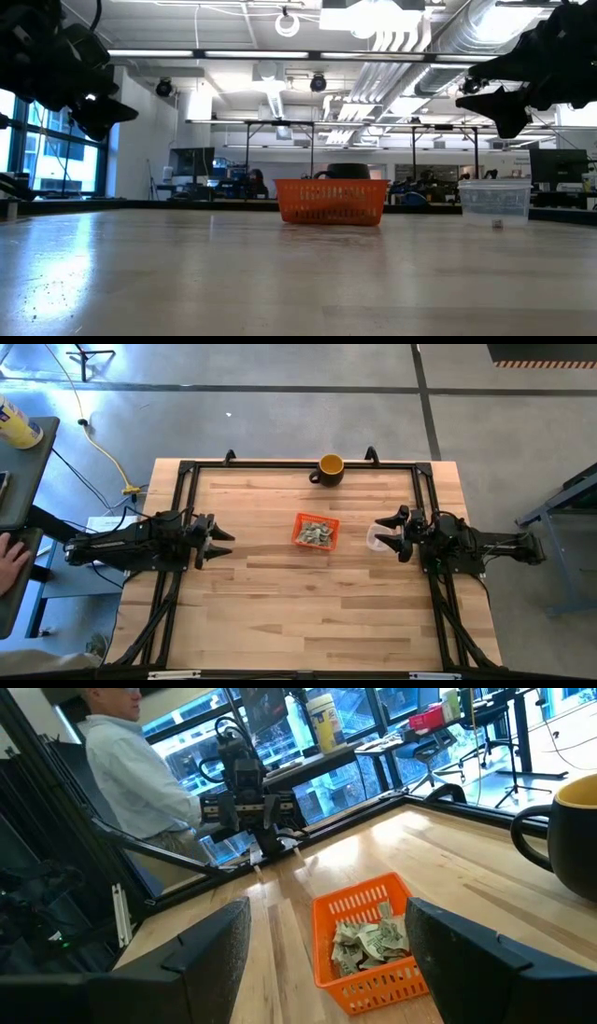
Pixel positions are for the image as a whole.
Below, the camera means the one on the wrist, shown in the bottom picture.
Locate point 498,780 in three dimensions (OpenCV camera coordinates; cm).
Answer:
(182.1, -70.6, 276.4)

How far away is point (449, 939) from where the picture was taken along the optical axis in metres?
0.08

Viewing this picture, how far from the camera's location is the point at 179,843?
1.08 metres

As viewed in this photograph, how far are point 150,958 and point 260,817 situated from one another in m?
0.56

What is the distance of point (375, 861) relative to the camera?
0.56 meters

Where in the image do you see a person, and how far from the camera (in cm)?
[140,776], 93.7 cm

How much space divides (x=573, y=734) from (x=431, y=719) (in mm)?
1510

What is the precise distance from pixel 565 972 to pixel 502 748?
3.41 metres

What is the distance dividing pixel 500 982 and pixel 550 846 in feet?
1.05

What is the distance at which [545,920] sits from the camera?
295 millimetres

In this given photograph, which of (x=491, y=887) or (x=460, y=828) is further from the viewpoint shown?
(x=460, y=828)

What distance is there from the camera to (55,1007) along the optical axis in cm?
3.6

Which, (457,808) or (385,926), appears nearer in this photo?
(385,926)

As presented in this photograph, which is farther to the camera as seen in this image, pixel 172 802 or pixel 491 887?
pixel 172 802

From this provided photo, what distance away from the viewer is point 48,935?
774mm

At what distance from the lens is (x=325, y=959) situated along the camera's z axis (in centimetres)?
31.2

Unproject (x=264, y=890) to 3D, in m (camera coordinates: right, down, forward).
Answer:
(-0.077, 0.071, 0.639)

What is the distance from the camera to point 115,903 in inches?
28.37
